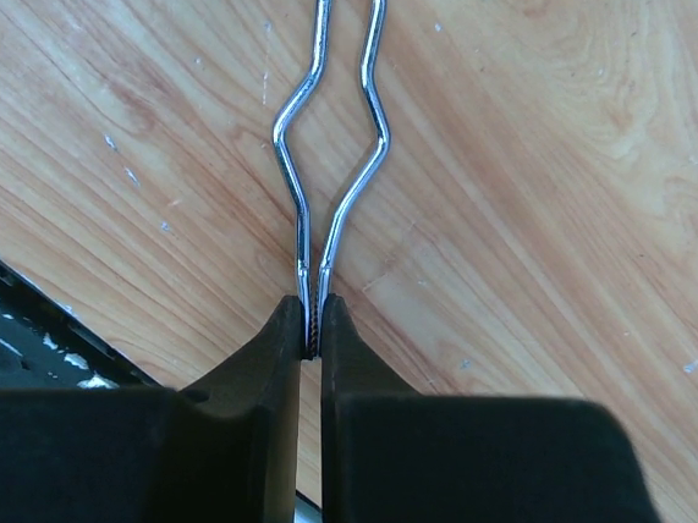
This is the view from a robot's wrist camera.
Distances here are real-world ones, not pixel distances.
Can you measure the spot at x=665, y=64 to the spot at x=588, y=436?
6.6 in
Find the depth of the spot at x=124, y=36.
4.7 in
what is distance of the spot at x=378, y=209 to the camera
5.9 in
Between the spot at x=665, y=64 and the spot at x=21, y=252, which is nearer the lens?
the spot at x=21, y=252
